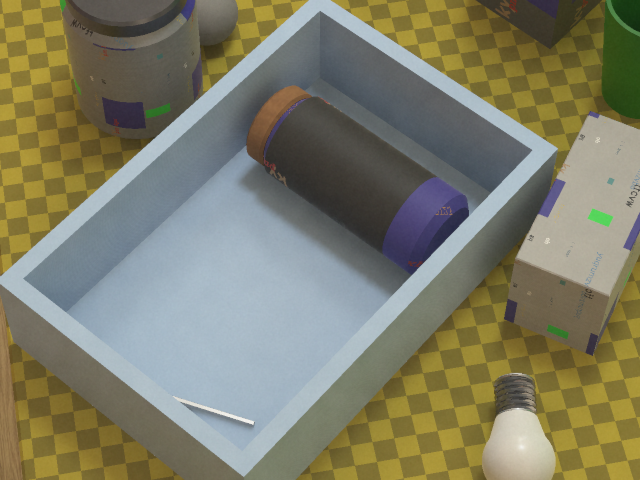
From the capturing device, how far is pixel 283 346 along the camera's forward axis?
111.3 centimetres

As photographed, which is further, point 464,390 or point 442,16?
point 442,16

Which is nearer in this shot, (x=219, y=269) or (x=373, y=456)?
(x=373, y=456)

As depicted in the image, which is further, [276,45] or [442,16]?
[442,16]

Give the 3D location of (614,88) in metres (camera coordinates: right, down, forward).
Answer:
(0.202, -0.104, 1.199)

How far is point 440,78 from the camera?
1140mm

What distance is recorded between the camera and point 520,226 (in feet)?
3.751

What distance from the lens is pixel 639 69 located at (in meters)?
1.162

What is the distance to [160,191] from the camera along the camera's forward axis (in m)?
1.135

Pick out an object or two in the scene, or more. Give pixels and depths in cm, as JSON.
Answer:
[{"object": "jar", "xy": [355, 177], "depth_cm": 111.4}]

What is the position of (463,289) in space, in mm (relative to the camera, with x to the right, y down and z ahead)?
(92, 32, 1121)

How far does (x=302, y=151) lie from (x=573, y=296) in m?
0.199

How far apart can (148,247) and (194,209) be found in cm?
4.2

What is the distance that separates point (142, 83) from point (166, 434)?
248mm

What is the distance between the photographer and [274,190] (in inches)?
46.40

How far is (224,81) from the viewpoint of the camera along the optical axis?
3.733ft

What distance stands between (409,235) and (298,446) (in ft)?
0.514

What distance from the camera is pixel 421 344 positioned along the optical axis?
1.116 meters
